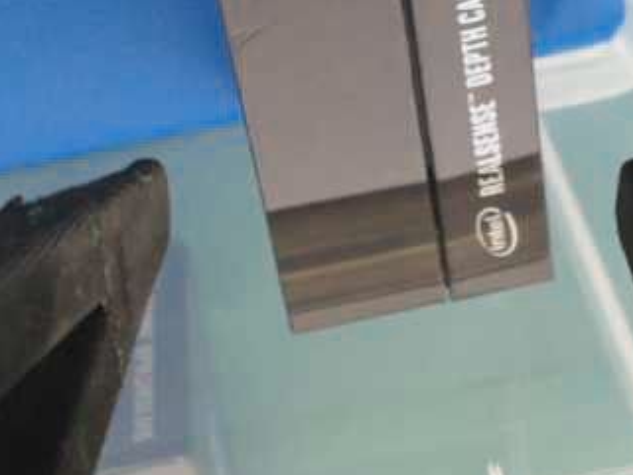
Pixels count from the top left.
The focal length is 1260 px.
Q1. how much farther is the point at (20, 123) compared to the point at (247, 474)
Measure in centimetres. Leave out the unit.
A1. 8.2

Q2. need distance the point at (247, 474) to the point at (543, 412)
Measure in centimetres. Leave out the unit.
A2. 5.6

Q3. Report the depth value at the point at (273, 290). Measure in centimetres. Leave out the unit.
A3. 27.3

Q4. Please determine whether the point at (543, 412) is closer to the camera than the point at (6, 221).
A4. No

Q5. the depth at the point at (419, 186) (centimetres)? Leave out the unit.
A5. 22.8

